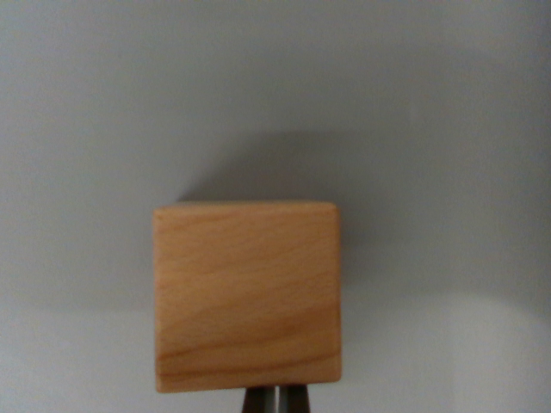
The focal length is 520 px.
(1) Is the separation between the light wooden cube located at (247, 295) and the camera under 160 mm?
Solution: yes
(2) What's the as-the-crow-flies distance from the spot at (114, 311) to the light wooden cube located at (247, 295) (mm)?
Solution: 65 mm
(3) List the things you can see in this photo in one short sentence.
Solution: A wooden block, a plain grey surface and the dark tips of a gripper at the bottom edge.
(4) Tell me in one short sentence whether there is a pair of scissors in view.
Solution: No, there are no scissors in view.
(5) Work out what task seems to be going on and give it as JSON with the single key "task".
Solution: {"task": "handling a wooden block with a gripper"}
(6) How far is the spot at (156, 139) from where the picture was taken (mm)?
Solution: 159 mm
